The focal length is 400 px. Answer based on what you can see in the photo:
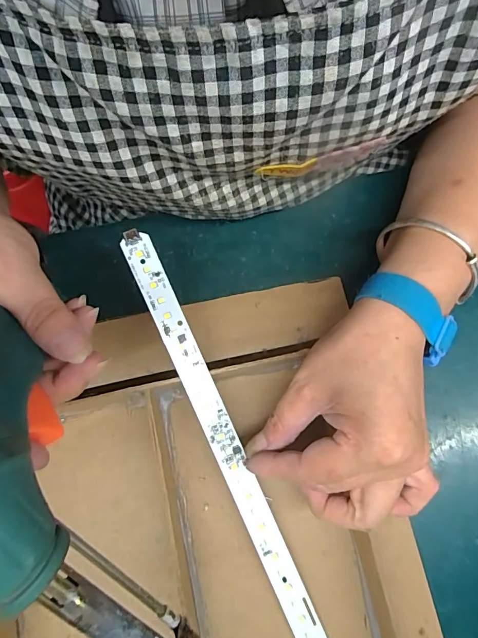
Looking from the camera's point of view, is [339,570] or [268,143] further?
[339,570]

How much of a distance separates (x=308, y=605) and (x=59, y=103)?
30.4cm

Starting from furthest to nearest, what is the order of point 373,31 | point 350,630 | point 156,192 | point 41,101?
point 350,630 > point 156,192 > point 41,101 > point 373,31

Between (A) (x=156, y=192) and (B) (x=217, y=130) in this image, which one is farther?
(A) (x=156, y=192)

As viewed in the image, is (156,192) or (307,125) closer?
(307,125)

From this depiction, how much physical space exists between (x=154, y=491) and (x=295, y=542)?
3.82 inches

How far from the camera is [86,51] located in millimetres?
156

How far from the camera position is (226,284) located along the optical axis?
296 mm

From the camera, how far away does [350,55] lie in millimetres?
156

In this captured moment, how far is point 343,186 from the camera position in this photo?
315mm

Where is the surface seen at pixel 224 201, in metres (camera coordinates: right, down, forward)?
(-0.009, -0.073, 0.248)

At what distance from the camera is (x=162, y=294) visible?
240 millimetres

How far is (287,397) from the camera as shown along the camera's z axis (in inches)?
8.93

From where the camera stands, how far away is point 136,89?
0.546 ft

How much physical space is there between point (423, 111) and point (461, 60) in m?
0.028

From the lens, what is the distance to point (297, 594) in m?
0.245

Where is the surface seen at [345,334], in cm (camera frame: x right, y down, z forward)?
(5.7, 0.8, 21.4)

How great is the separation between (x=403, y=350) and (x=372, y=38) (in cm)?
13.8

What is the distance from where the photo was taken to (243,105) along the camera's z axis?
17.2 cm

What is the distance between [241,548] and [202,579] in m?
0.030

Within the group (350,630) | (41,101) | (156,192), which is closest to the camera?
(41,101)

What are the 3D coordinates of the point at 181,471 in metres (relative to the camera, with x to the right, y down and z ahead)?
(-0.038, 0.101, 0.265)

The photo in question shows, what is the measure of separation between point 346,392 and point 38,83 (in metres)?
0.197
